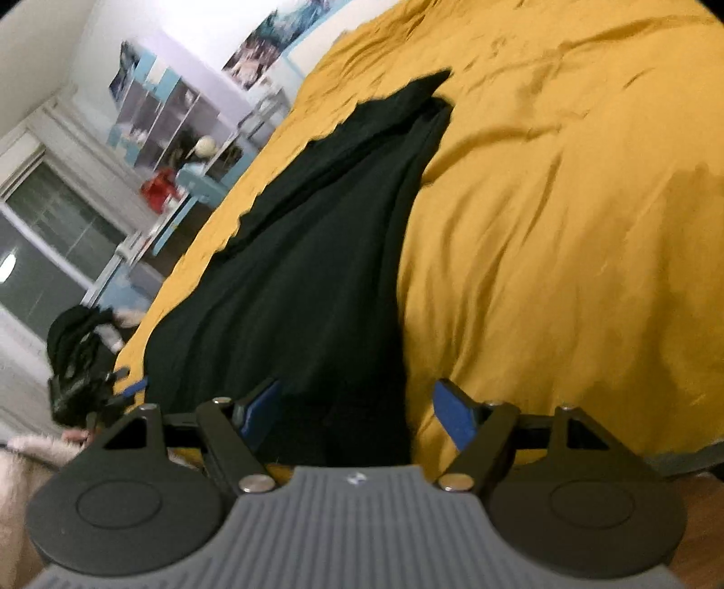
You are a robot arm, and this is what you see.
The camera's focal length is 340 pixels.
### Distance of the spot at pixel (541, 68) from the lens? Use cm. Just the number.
23.3

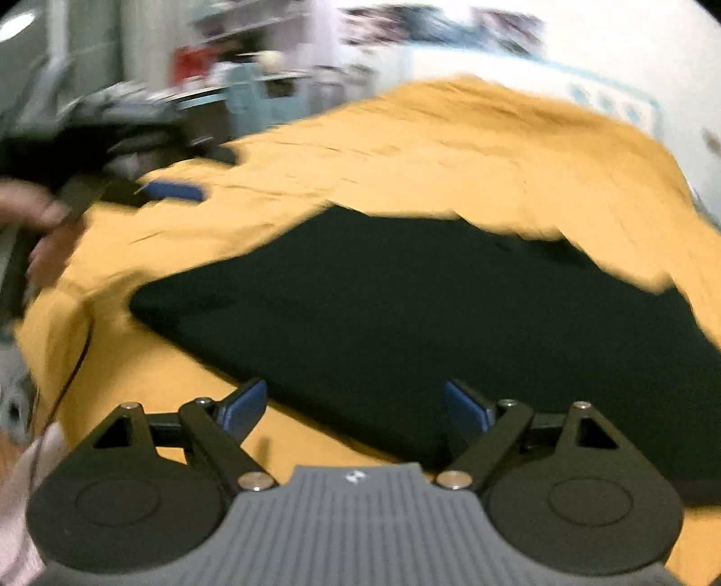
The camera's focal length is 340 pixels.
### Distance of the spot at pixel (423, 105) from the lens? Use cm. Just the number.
137.2

